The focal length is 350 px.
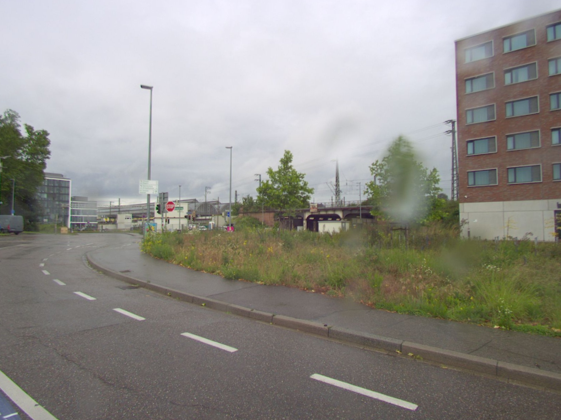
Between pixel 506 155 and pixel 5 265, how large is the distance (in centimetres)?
3794

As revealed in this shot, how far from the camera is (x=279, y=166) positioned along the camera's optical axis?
24922 mm

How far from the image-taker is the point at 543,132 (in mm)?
32215

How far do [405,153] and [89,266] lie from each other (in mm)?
13896

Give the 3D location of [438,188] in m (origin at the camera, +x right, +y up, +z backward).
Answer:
(7.07, 0.94, -16.25)

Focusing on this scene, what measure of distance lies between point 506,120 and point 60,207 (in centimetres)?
6901

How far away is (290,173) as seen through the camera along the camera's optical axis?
25.8 metres

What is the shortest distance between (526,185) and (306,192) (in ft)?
71.9

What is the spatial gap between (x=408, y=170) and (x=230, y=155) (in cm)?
2006

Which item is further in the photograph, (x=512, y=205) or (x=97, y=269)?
(x=512, y=205)

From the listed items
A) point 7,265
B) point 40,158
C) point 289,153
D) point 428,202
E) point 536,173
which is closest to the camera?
point 7,265

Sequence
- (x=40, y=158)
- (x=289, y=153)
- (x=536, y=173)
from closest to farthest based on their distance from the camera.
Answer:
(x=289, y=153) → (x=536, y=173) → (x=40, y=158)

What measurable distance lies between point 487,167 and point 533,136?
4.19 metres

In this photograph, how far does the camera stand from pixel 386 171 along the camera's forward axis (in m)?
17.5

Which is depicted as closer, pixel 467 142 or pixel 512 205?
pixel 512 205

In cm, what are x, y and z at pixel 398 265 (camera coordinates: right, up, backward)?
(326, -149, -999)

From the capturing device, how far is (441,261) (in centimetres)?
1025

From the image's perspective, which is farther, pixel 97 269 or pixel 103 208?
pixel 103 208

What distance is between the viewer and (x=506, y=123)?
3386cm

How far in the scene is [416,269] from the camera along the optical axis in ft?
29.5

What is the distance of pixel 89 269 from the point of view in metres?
10.7

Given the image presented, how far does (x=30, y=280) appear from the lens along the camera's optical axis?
8356 millimetres

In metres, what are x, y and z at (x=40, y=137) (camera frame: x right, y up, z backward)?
(-45.36, 13.39, -64.72)
